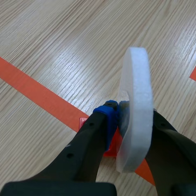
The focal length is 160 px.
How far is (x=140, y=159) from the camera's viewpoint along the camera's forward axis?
10.2 centimetres

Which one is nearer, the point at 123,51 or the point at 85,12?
the point at 123,51

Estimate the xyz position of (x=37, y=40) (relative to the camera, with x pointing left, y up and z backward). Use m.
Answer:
(0.071, 0.069, -0.197)

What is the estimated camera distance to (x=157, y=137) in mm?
111

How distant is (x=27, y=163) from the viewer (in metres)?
0.152

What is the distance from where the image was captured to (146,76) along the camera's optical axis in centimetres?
9.6

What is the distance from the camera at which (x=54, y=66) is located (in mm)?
183

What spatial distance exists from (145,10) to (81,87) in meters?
0.128

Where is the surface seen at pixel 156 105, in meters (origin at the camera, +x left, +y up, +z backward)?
(-0.059, -0.008, -0.158)

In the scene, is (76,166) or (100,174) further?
(100,174)

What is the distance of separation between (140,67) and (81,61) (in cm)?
9.7

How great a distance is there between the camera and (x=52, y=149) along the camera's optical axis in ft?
0.504

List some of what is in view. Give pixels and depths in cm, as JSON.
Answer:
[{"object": "leaf-printed foam card", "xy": [137, 94], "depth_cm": 9.2}]

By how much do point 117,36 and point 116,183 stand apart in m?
0.157

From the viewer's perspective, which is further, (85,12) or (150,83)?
(85,12)

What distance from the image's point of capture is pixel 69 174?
7.3cm

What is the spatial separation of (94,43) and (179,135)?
138 millimetres

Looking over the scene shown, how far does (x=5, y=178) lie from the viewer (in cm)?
15.0
